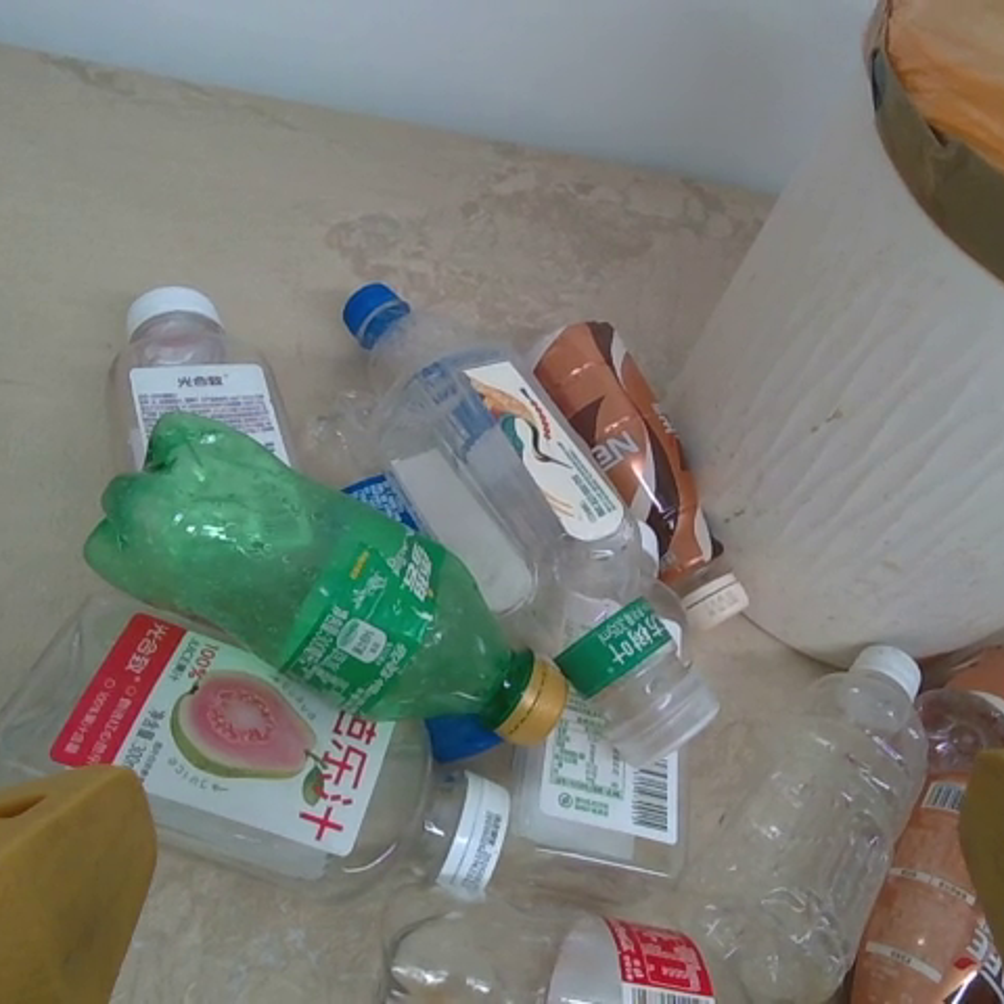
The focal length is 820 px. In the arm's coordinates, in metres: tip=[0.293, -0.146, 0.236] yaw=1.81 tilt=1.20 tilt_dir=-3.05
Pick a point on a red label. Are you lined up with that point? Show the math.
Red label: at (105, 712)
Spot straight below the gripper: below the image
Error right in the image ~ -0.076 m
Error up in the image ~ 0.074 m
Image right, in the arm's axes = (cos(yaw), sin(yaw)) = (cos(1.81), sin(1.81)) = (-0.237, 0.972)
Image up, in the arm's axes = (-sin(yaw), cos(yaw)) = (-0.972, -0.237)
Move = error right * image right + error up * image up = -0.076 * (-0.237, 0.972) + 0.074 * (-0.972, -0.237) = (-0.054, -0.091) m
New position = tip + move = (0.293, -0.146) + (-0.054, -0.091) = (0.239, -0.237) m
Distance to move = sqrt((-0.054)**2 + (-0.091)**2) = 0.106 m
Lined up (within 0.02 m)? 0.106 >= 0.02, so no
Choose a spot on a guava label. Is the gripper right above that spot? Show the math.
Guava label: at (222, 737)
Spot straight below the gripper: below the image
Error right in the image ~ -0.041 m
Error up in the image ~ 0.071 m
Image right, in the arm's axes = (cos(yaw), sin(yaw)) = (cos(1.81), sin(1.81)) = (-0.237, 0.972)
Image up, in the arm's axes = (-sin(yaw), cos(yaw)) = (-0.972, -0.237)
Move = error right * image right + error up * image up = -0.041 * (-0.237, 0.972) + 0.071 * (-0.972, -0.237) = (-0.059, -0.057) m
New position = tip + move = (0.293, -0.146) + (-0.059, -0.057) = (0.234, -0.203) m
Distance to move = sqrt((-0.059)**2 + (-0.057)**2) = 0.082 m
Lined up (within 0.02 m)? 0.082 >= 0.02, so no
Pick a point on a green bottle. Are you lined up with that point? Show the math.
Green bottle: at (218, 534)
Spot straight below the gripper: below the image
Error right in the image ~ -0.056 m
Error up in the image ~ 0.111 m
Image right, in the arm's axes = (cos(yaw), sin(yaw)) = (cos(1.81), sin(1.81)) = (-0.237, 0.972)
Image up, in the arm's axes = (-sin(yaw), cos(yaw)) = (-0.972, -0.237)
Move = error right * image right + error up * image up = -0.056 * (-0.237, 0.972) + 0.111 * (-0.972, -0.237) = (-0.095, -0.081) m
New position = tip + move = (0.293, -0.146) + (-0.095, -0.081) = (0.198, -0.227) m
Distance to move = sqrt((-0.095)**2 + (-0.081)**2) = 0.125 m
Lined up (within 0.02 m)? 0.125 >= 0.02, so no
